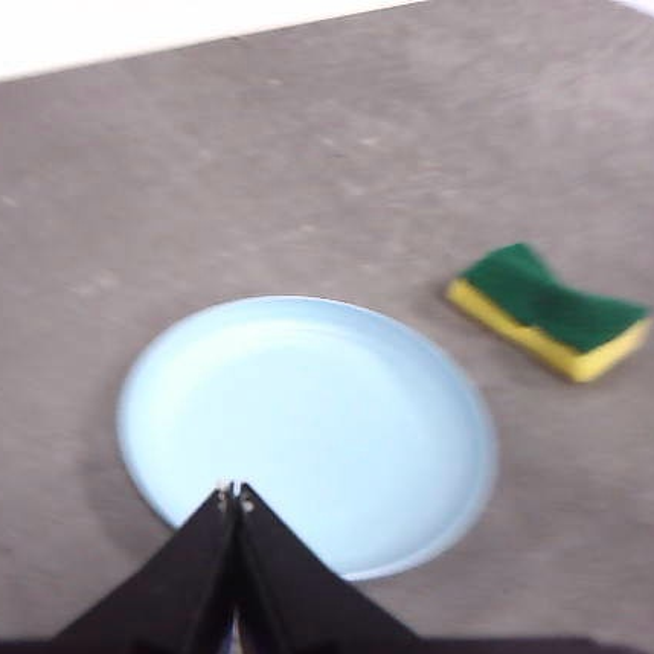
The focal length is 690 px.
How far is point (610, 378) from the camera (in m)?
0.447
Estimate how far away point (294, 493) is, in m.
0.374
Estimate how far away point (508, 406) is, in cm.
42.8
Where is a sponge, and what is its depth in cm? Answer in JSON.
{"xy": [580, 331], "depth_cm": 42.5}
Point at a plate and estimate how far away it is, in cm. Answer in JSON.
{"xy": [319, 403], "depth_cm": 41.9}
